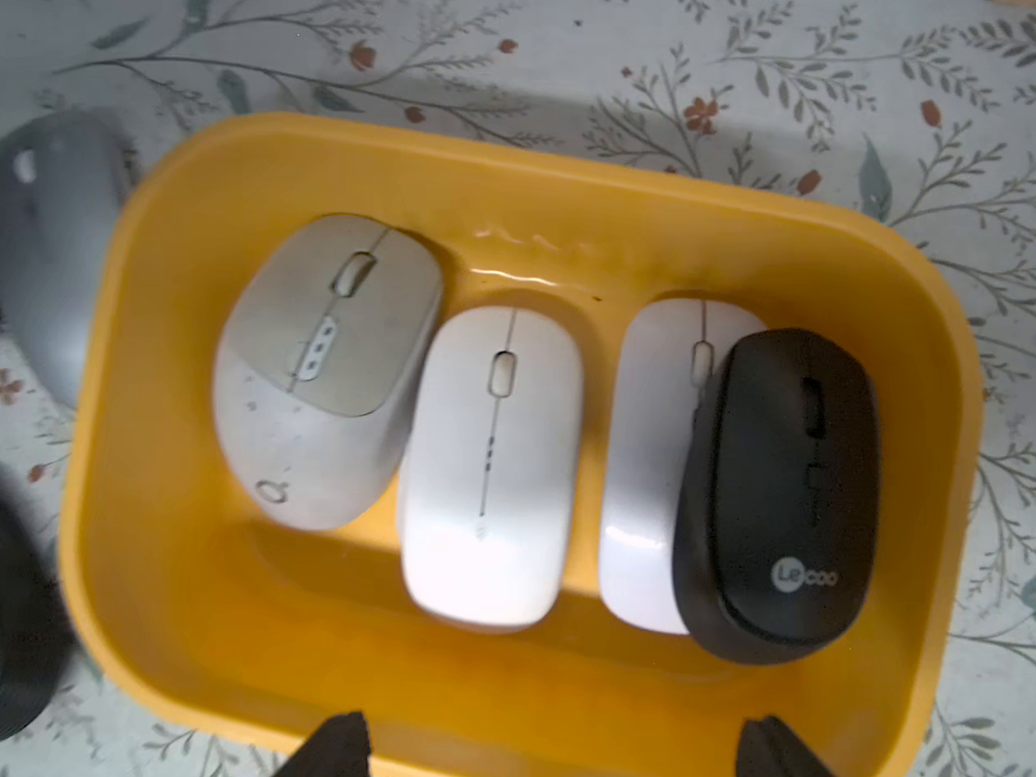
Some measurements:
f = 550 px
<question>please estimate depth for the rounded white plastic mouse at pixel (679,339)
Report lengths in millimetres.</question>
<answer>194 millimetres</answer>
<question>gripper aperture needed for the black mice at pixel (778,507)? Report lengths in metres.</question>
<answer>0.059 metres</answer>
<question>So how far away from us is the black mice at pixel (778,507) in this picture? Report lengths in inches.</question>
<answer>6.3 inches</answer>
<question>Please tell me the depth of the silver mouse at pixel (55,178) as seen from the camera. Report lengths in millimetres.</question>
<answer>211 millimetres</answer>
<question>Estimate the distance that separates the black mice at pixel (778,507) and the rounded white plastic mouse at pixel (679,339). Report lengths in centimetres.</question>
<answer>6.4 centimetres</answer>
